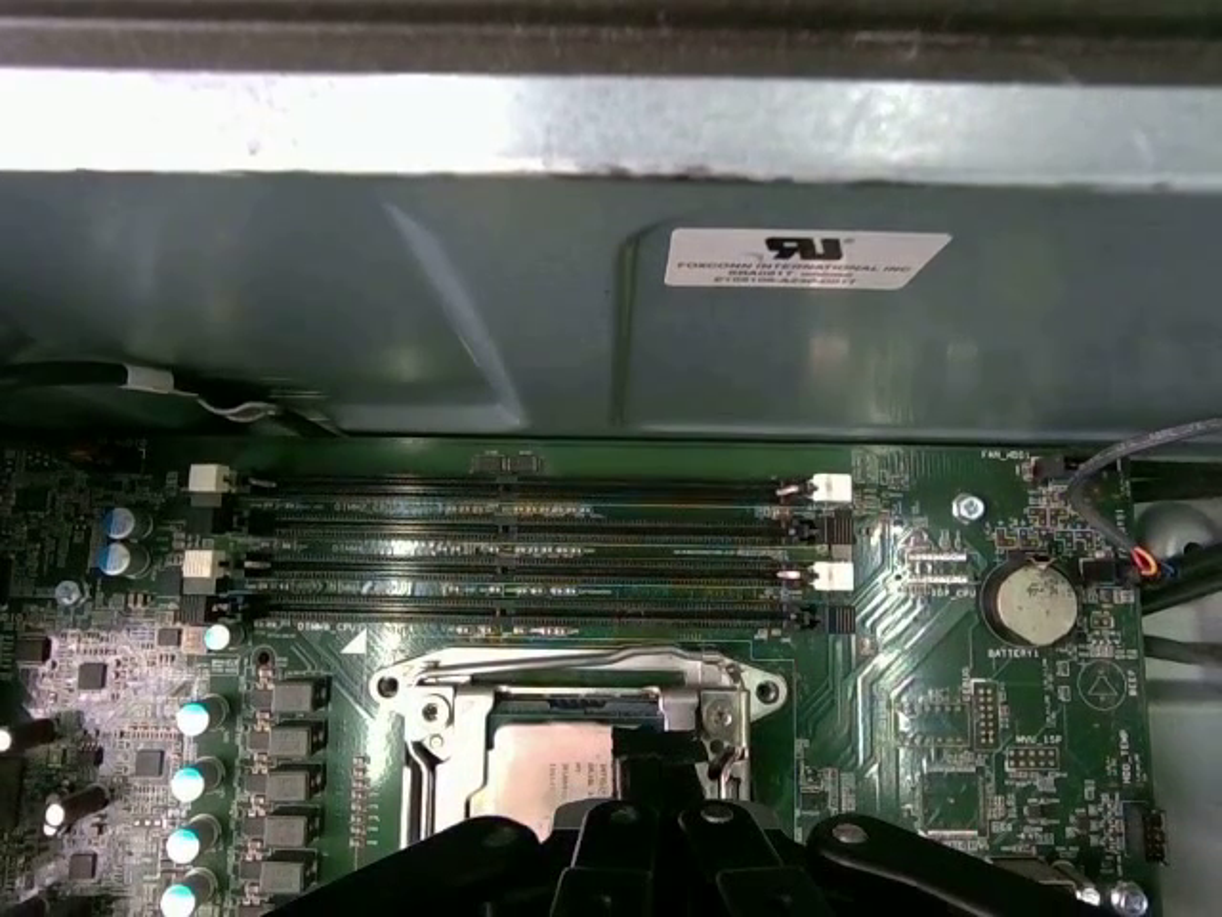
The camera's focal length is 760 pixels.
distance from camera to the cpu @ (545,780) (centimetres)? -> 17.8 cm
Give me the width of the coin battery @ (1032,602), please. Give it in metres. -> 0.023 m
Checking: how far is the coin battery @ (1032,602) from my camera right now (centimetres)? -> 18.5 cm
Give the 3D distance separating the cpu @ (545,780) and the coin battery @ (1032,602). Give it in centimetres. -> 12.6 cm
